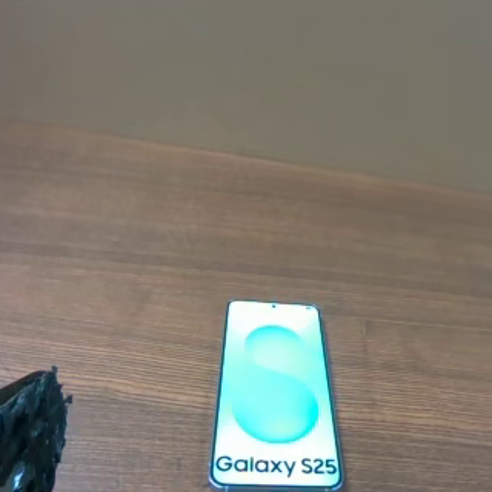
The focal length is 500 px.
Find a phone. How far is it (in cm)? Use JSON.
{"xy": [277, 443], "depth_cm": 27.3}
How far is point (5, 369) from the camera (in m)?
0.29
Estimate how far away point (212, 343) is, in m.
0.34
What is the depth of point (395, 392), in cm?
32.8
